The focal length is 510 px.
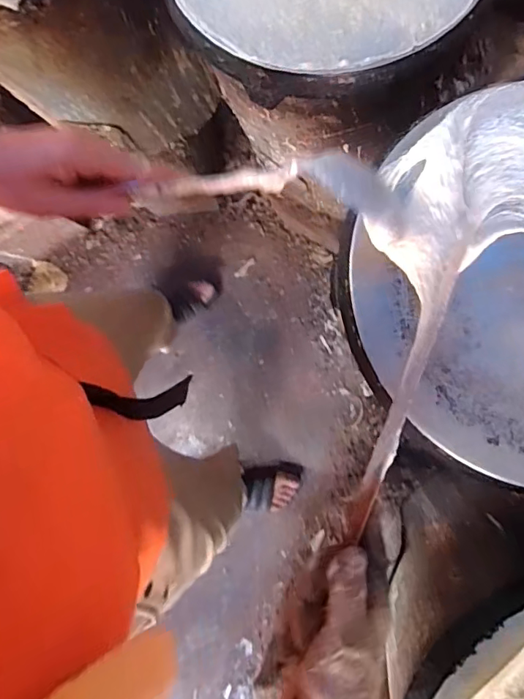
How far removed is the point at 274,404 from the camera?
1.319 metres

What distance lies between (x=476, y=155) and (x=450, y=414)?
234mm

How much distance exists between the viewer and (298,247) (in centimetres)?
127.4

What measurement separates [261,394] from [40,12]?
0.916m

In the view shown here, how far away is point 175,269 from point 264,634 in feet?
2.830

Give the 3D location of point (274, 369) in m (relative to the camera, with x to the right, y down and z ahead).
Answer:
(0.045, 0.027, 1.314)

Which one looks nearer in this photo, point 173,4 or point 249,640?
point 173,4

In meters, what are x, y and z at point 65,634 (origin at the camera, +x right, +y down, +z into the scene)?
(-0.077, 0.111, 0.254)

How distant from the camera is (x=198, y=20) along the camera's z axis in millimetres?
515

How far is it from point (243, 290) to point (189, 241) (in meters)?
0.192

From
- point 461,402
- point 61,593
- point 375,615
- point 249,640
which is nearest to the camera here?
point 61,593

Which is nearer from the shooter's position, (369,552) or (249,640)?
(369,552)

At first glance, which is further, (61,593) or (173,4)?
(173,4)

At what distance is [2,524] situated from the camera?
25.6 cm

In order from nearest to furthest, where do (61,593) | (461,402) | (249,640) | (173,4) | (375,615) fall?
1. (61,593)
2. (375,615)
3. (461,402)
4. (173,4)
5. (249,640)

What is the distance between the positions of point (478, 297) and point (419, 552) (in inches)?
16.04

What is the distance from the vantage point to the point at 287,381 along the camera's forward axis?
1310mm

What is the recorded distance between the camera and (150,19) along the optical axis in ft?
2.269

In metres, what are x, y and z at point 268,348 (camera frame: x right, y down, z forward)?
(0.032, -0.025, 1.309)

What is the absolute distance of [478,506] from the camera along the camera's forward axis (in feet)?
2.253

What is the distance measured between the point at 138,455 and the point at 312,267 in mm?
860

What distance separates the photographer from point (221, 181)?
1263mm

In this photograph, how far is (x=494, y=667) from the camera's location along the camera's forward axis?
426 mm
